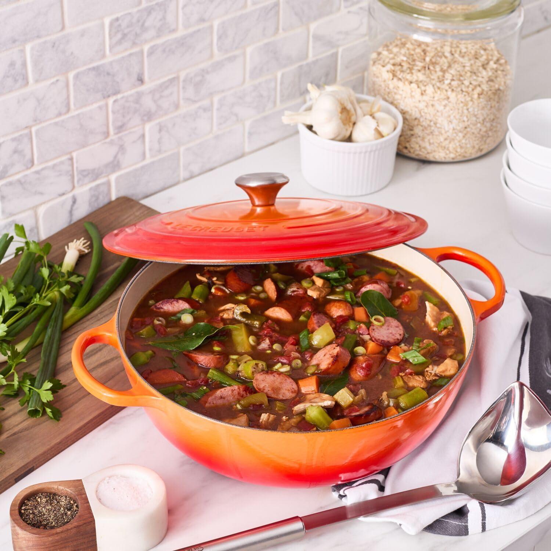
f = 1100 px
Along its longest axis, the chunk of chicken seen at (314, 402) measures 3 cm.
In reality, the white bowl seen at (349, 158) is 11 cm wide.
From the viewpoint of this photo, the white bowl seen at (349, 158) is 128 cm away.
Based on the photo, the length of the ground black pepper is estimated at 5 cm.
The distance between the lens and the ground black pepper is 86 cm.
